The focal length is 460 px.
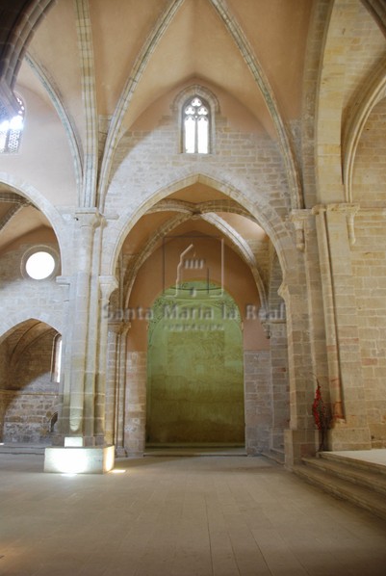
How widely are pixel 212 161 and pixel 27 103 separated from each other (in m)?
5.30

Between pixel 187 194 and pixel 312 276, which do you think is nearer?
pixel 312 276

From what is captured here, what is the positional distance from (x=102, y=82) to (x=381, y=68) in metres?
6.28

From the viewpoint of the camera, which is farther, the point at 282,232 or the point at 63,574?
the point at 282,232

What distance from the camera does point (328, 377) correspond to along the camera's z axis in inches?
377

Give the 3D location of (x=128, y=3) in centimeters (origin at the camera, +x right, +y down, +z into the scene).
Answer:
(-136, -601, 972)

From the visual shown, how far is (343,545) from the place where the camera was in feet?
12.1

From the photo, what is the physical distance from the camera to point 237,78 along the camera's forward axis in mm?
11640

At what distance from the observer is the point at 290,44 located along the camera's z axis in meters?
10.3

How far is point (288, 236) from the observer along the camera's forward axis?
11052 millimetres

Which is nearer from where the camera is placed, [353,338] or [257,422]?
[353,338]

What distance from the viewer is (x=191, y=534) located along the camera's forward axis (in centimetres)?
410

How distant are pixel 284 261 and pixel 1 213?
9.69 m

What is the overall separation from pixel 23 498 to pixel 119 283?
1095 cm

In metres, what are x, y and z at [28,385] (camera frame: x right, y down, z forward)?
(-7.23, 4.29, 20.23)

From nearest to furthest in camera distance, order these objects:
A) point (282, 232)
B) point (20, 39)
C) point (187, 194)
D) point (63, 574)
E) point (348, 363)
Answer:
1. point (63, 574)
2. point (20, 39)
3. point (348, 363)
4. point (282, 232)
5. point (187, 194)

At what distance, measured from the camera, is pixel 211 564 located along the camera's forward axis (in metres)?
3.23

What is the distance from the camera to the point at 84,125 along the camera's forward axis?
11.0 metres

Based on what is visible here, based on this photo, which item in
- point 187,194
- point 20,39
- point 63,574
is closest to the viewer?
point 63,574

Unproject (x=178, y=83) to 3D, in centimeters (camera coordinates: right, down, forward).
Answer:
(-38, -539, 1213)

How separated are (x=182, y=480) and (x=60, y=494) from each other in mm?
2368

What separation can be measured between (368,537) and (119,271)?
1349 cm

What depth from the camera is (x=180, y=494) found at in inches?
249
